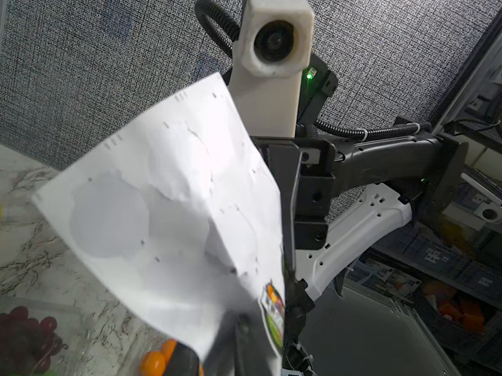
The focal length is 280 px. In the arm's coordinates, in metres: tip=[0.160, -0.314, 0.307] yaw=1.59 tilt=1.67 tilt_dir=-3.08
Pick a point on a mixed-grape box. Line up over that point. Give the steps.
Mixed-grape box: pixel (7, 354)
Going straight down, the gripper lands: below the picture
Gap right in the picture ~ -0.115 m
Gap up in the picture ~ 0.120 m
Picture right, in the arm's axes = (cos(yaw), sin(yaw)) = (cos(1.59), sin(1.59)) = (-0.019, 1.000)
Picture up, in the arm's axes = (-sin(yaw), cos(yaw)) = (-1.000, -0.019)
Move = gap right * picture right + gap up * picture up = -0.115 * (-0.019, 1.000) + 0.120 * (-1.000, -0.019) = (-0.118, -0.117) m
Target = tip + move = (0.160, -0.314) + (-0.118, -0.117) = (0.042, -0.431) m
Length of the move = sqrt((-0.118)**2 + (-0.117)**2) = 0.166 m
Lined up before moving (within 0.02 m)? 0.166 >= 0.02, so no
